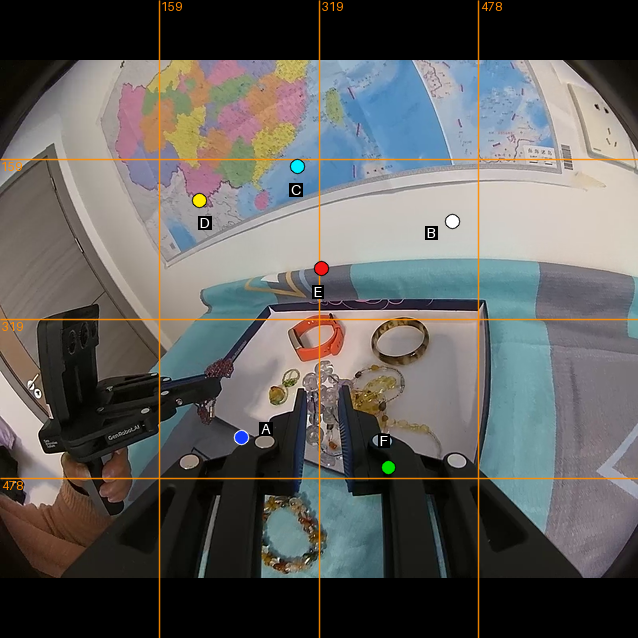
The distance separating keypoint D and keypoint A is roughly 43.2 cm.
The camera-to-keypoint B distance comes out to 23.0 cm.
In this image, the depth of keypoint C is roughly 26.7 cm.
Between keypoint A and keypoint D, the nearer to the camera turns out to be keypoint A.
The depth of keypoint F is 6.2 cm.
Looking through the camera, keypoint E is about 36.4 cm away.
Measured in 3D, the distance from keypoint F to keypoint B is 27.3 cm.
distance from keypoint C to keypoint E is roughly 15.9 cm
